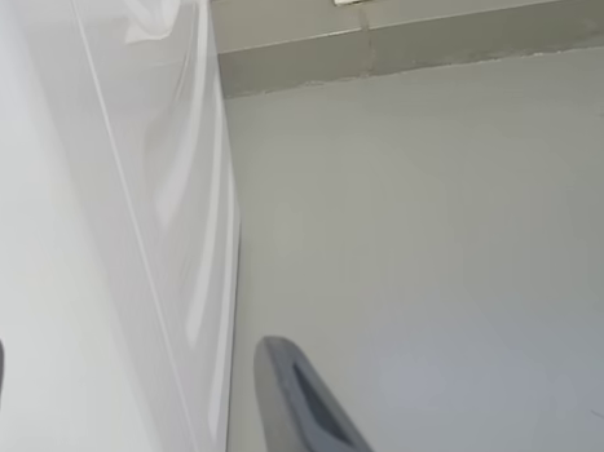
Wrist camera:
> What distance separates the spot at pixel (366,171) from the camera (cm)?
about 74.9 cm
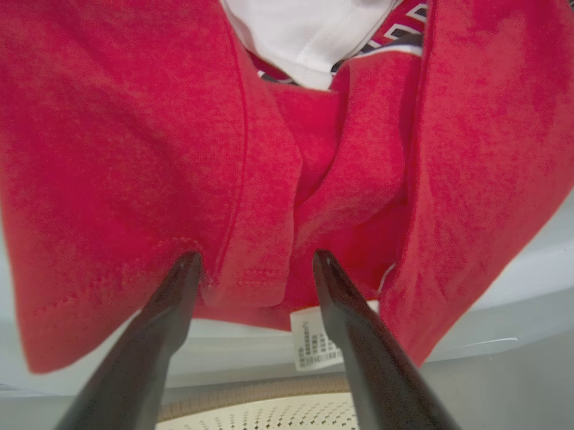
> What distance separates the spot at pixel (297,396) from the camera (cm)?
about 20.8 cm
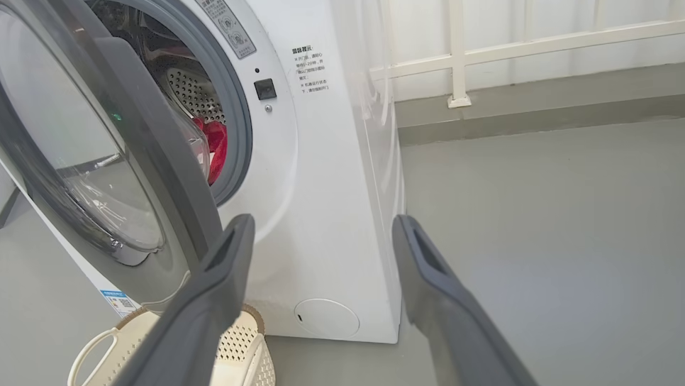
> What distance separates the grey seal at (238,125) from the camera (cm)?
about 39.0 cm
